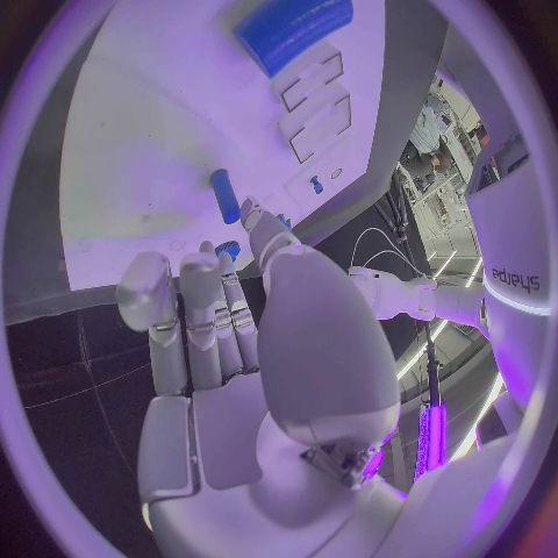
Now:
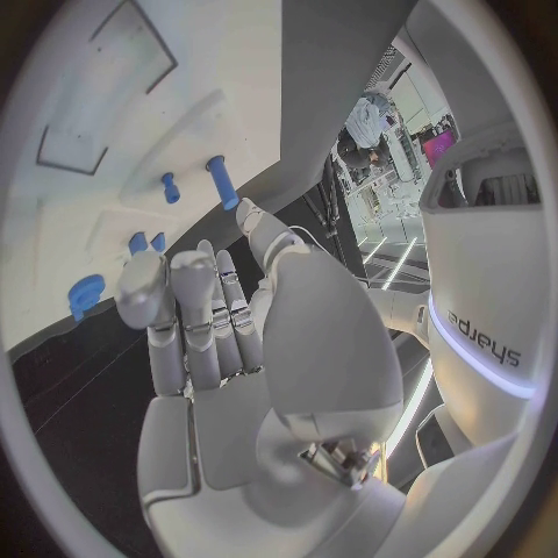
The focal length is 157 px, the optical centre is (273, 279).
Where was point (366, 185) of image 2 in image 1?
[432, 192]
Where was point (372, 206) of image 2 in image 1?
[440, 215]
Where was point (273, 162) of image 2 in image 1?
[361, 173]
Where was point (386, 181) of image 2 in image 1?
[451, 187]
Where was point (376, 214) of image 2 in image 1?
[444, 224]
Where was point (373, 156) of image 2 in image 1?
[435, 161]
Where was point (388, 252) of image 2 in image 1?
[458, 268]
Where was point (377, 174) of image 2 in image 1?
[441, 180]
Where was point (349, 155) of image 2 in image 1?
[411, 162]
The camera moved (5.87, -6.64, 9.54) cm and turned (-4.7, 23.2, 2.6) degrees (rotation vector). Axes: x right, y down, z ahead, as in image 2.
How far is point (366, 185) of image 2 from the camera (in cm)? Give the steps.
Same point in image 1: (432, 192)
Lens distortion: too large to triangulate
Estimated depth ≈ 274.3 cm
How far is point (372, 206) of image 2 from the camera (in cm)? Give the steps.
Same point in image 1: (440, 215)
Lens distortion: too large to triangulate
Estimated depth ≈ 294.1 cm
